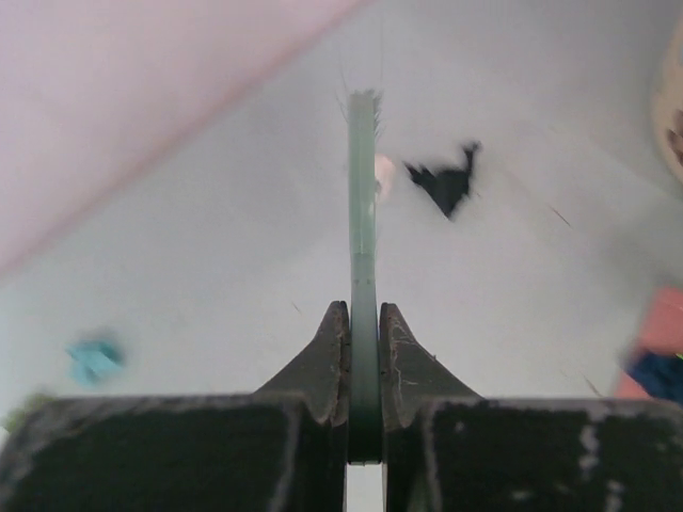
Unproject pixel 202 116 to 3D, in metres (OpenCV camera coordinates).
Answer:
(-0.147, -0.149, 0.502)

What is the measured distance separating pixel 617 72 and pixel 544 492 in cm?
46.5

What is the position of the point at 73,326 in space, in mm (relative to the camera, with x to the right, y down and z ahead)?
(-267, 71, 478)

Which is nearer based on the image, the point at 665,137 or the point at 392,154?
the point at 665,137

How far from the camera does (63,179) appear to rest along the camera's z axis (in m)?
0.473

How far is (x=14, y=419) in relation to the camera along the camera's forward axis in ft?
1.521

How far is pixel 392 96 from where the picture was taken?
449 millimetres

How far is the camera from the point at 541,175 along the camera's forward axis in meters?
0.383

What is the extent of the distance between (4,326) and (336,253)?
0.365 meters

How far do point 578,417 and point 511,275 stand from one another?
0.358 metres

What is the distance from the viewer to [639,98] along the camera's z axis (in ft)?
1.235

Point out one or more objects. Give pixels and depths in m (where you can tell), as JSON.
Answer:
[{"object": "dark blue scrap", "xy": [445, 184], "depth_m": 0.395}, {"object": "teal-green hand brush", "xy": [362, 213]}]

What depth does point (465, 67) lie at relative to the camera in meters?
0.435

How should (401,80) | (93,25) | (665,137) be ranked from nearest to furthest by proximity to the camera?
(665,137) → (93,25) → (401,80)

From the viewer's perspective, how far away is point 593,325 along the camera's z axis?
13.32 inches

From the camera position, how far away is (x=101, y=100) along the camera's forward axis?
431mm

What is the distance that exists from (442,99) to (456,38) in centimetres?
7.1

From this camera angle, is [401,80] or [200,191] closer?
[401,80]
